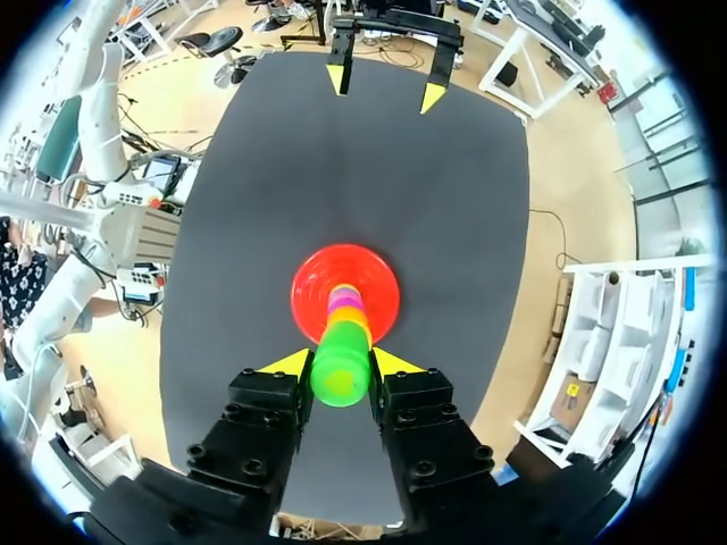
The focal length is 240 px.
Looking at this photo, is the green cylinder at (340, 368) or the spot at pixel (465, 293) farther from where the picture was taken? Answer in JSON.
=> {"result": "spot at pixel (465, 293)"}
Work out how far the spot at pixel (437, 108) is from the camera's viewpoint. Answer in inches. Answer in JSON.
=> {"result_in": 15.6}
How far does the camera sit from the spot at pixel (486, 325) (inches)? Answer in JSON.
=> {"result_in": 14.9}
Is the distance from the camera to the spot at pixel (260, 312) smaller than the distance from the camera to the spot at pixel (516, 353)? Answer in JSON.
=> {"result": true}
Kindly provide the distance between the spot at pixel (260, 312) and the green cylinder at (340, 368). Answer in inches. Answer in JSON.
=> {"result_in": 12.9}
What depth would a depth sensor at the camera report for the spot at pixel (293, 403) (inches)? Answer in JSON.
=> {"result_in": 3.0}
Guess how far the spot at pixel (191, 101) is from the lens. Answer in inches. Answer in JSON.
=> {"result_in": 45.5}
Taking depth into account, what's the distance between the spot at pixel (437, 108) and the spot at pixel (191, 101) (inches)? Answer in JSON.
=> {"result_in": 69.7}
